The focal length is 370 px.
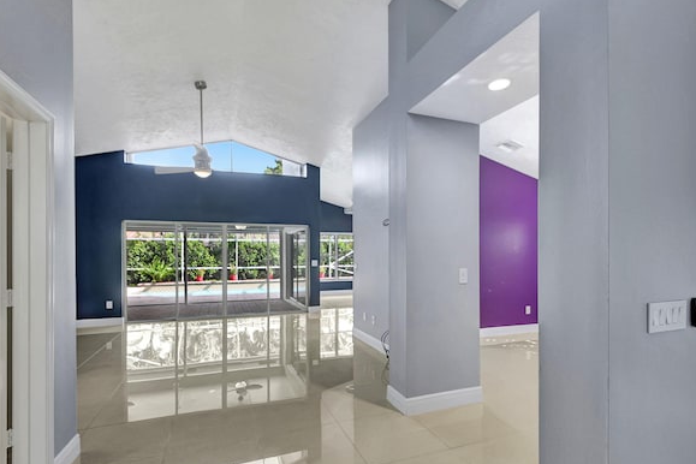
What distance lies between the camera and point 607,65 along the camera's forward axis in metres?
1.43

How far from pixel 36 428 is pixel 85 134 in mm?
5284

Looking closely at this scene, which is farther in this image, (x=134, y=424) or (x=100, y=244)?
(x=100, y=244)

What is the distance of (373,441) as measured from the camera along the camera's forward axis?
266 cm

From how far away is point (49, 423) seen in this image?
2.09 metres

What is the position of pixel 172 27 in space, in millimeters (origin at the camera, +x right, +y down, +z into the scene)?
(-1735, -2027, 3676)

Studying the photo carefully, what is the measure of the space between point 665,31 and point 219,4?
3.46 metres

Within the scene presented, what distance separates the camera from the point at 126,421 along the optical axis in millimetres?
3043

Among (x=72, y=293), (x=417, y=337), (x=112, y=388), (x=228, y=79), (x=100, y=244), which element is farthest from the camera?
(x=100, y=244)

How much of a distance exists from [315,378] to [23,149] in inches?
125

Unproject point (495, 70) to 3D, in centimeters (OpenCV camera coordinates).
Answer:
(97, -106, 240)

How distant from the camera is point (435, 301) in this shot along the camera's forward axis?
126 inches

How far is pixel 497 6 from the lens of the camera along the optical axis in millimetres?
2082

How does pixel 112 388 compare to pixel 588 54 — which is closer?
pixel 588 54

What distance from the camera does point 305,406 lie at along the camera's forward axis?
3.29m

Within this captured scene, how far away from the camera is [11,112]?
6.51ft

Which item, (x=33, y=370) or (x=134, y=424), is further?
(x=134, y=424)

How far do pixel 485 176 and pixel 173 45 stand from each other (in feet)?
15.4

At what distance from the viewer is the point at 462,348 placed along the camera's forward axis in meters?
3.28

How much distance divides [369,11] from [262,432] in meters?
3.72

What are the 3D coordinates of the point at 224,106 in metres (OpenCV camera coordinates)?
(-1.99, -2.02, 5.97)

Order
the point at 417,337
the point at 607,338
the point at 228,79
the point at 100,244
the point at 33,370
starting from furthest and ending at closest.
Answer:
the point at 100,244 → the point at 228,79 → the point at 417,337 → the point at 33,370 → the point at 607,338

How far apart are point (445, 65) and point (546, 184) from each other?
1.31m
